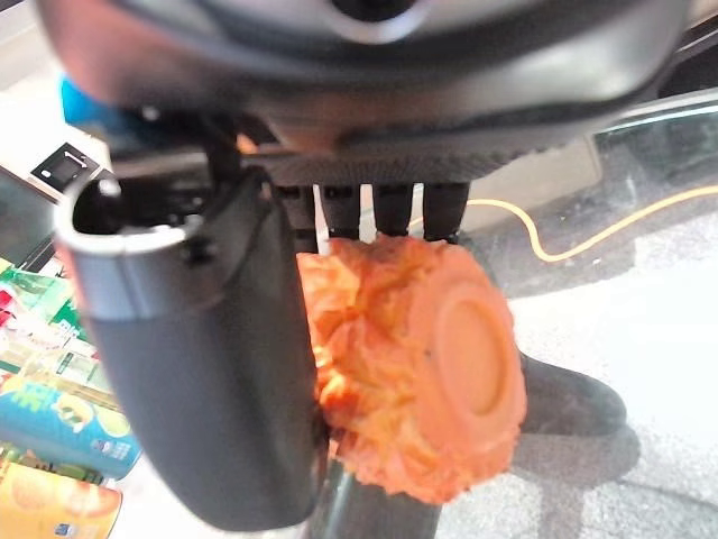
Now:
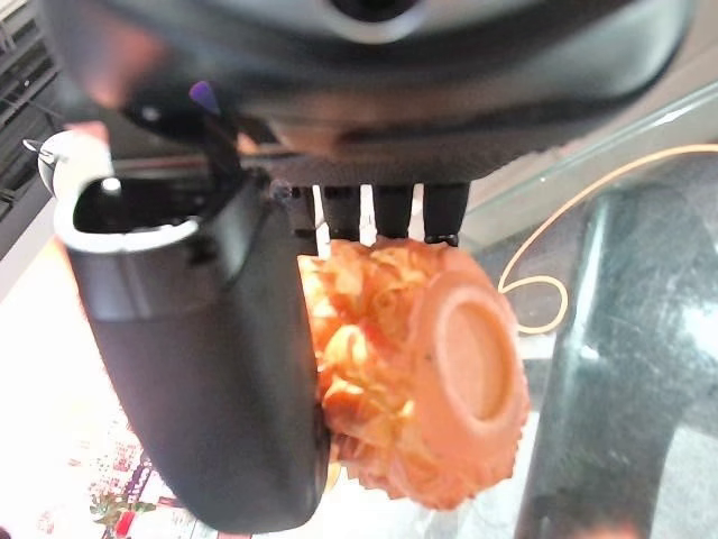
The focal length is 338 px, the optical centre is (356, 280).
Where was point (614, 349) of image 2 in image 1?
hidden
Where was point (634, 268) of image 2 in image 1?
hidden
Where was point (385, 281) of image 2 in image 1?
moved
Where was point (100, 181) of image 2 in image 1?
on the gripper
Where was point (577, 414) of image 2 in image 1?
hidden
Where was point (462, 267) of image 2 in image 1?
moved
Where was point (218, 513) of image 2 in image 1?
on the gripper
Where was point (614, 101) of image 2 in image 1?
on the gripper
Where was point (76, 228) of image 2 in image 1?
on the gripper
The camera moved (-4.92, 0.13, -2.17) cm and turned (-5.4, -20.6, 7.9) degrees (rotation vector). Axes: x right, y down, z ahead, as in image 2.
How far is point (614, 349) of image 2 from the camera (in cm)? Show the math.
In image 1: hidden, so can't triangulate
Estimated depth: about 22.2 cm
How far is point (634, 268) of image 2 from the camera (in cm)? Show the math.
In image 1: hidden, so can't triangulate
Estimated depth: about 23.1 cm
